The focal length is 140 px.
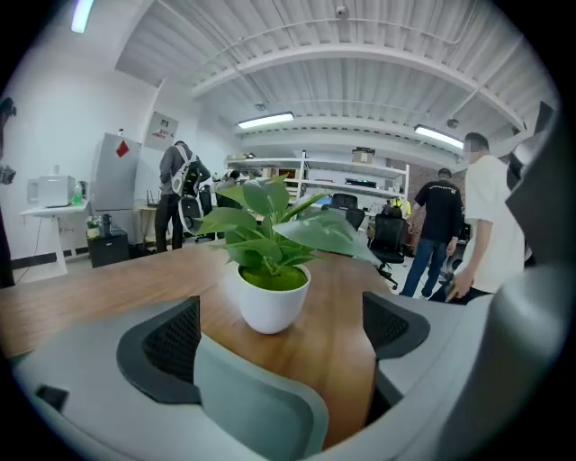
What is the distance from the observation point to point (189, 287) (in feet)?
0.674

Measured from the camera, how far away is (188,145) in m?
1.895

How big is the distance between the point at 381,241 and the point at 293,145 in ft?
9.839

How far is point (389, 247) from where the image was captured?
1906 millimetres

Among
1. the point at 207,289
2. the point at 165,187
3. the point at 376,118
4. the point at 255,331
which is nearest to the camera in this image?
the point at 255,331

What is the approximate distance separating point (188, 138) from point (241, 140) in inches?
76.40

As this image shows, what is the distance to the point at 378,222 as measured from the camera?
2.026 meters

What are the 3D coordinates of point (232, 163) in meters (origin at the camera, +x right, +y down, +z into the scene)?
(-1.371, -1.611, 3.136)

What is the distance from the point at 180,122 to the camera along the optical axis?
63.06 inches

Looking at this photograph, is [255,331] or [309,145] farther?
[309,145]

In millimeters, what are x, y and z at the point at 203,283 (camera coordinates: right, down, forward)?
(-162, 110, 230)

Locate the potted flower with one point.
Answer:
[272,302]

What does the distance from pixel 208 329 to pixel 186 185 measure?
1.675 meters

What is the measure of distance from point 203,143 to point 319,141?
2615 mm

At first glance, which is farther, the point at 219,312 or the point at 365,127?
the point at 365,127

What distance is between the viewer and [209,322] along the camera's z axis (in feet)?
0.482

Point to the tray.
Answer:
(262, 406)

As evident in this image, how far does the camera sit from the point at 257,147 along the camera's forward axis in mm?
3513

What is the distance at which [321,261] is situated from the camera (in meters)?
0.448
